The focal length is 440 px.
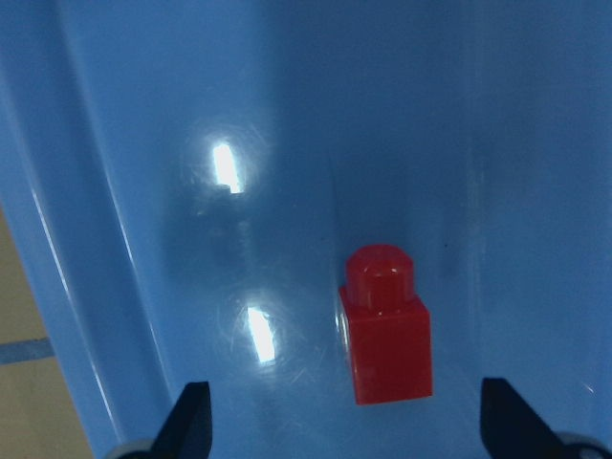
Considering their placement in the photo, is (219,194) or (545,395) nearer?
(219,194)

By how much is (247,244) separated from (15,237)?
8.2 cm

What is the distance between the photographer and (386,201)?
18.4cm

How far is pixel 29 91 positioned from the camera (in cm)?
14.5

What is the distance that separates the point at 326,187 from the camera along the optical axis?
0.181 meters

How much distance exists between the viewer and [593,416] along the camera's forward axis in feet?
0.735

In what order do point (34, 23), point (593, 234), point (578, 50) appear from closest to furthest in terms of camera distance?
point (34, 23) → point (578, 50) → point (593, 234)

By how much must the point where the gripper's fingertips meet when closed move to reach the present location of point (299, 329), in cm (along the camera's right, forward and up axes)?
(-1.6, 3.8, 1.3)

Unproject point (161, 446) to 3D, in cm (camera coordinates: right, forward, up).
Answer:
(-3.7, 11.1, -5.4)

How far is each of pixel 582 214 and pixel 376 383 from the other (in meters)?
0.116

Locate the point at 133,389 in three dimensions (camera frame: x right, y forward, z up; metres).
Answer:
(-0.073, 0.185, -0.066)

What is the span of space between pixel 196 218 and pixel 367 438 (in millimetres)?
137

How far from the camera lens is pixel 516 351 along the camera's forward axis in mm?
211

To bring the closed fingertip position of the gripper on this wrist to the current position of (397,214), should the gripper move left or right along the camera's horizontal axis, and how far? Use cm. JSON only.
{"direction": "right", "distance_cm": 2.5}

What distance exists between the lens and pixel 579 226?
0.635ft

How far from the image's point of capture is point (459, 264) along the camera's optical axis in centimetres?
19.5

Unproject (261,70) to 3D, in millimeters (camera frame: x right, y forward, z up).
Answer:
(-17, 165, 60)

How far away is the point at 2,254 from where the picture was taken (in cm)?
17.8

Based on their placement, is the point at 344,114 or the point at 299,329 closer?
the point at 344,114

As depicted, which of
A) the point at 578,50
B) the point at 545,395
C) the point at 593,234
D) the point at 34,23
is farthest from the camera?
the point at 545,395

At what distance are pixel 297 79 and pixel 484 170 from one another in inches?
3.33

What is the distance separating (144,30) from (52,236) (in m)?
0.080

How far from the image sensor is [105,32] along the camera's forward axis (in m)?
0.157

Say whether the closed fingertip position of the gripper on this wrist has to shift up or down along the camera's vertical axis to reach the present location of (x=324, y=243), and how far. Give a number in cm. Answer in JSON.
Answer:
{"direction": "up", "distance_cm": 5.2}

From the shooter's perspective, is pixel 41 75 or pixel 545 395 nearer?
pixel 41 75

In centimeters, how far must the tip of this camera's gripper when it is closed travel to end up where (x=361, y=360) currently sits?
1.4

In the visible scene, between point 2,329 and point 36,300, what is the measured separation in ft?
0.160
